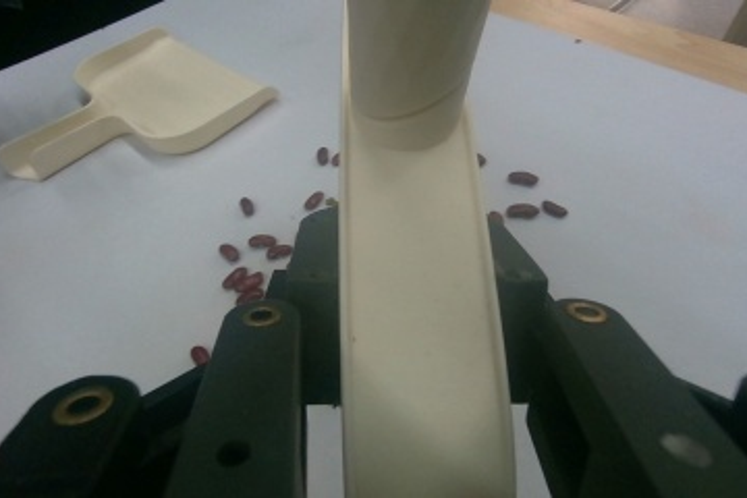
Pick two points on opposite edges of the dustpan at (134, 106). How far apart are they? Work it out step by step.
True size ≈ 18.5 cm
Opposite edges: (6, 167), (222, 66)
Size in the image = √((222 - 6)² + (167 - 66)²) = 238 px
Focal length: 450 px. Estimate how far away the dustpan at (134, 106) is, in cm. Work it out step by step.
Depth = focal length · true size / size in the image = 450 · 18.5 / 238 = 35.0 cm
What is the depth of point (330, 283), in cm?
8.0
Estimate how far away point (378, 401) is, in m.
0.069
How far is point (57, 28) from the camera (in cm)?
51.0
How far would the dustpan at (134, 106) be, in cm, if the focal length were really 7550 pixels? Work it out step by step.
Depth = focal length · true size / size in the image = 7550 · 18.5 / 238 = 586.9 cm
